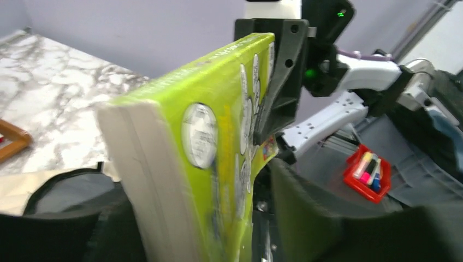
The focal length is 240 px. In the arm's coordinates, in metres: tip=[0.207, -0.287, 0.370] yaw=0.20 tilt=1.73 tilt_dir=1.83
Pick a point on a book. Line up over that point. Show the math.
Book: at (177, 125)
Spot straight below the gripper: (222, 163)
Offset right in the image: about -0.033 m
Offset up in the image: about -0.043 m (as if seen from straight overhead; perspective puts the point's pixel above the landing spot)
Image right, in the arm's axes = (cos(yaw), sin(yaw)) = (cos(0.20), sin(0.20)) = (0.980, 0.199)
Image up, in the arm's axes = (-sin(yaw), cos(yaw)) = (-0.199, 0.980)
Move = offset right * image right + offset up * image up = -0.033 * (0.980, 0.199) + (-0.043) * (-0.199, 0.980) = (-0.024, -0.049) m
Goal = tip + move = (0.207, -0.287) + (-0.024, -0.049) = (0.183, -0.336) m
Length of the move = sqrt((-0.024)^2 + (-0.049)^2) = 0.055 m
Already lined up (within 0.02 m)? 0.055 >= 0.02, so no
